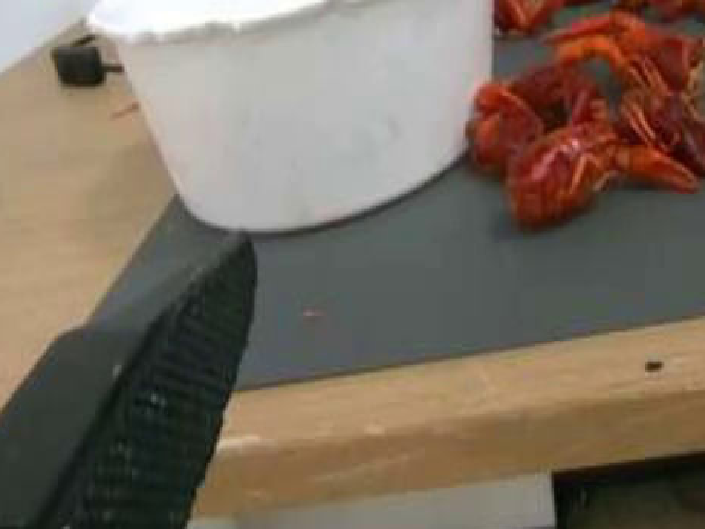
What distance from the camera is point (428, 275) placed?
33.3cm

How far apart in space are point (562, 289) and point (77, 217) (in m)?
0.322

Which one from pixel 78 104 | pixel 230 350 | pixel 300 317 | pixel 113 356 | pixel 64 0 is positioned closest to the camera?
pixel 113 356

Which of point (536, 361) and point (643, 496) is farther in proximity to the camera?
point (643, 496)

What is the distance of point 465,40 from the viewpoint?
379mm

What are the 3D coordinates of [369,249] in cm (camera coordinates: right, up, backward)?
(0.9, 0.5, -36.4)

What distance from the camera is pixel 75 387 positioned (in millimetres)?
85

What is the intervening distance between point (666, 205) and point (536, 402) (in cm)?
11.4

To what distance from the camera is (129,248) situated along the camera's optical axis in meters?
0.442

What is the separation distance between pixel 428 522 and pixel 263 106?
932mm

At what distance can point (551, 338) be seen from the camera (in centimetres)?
27.7

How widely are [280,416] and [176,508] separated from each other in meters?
0.200

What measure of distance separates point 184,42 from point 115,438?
293mm

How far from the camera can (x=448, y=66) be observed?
1.233 feet

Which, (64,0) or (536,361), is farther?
(64,0)

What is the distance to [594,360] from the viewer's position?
26.3 centimetres

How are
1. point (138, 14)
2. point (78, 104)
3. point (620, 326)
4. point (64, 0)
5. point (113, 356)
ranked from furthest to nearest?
point (64, 0) → point (78, 104) → point (138, 14) → point (620, 326) → point (113, 356)

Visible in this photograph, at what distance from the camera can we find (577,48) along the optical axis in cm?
42.1

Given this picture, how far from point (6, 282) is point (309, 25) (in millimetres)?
222

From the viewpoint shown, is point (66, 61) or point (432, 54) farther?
point (66, 61)

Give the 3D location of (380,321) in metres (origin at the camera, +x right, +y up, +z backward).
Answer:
(0.013, -0.018, -0.318)

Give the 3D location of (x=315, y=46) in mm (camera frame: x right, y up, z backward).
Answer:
(-16, 74, -343)

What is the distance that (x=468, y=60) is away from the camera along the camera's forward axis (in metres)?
0.386
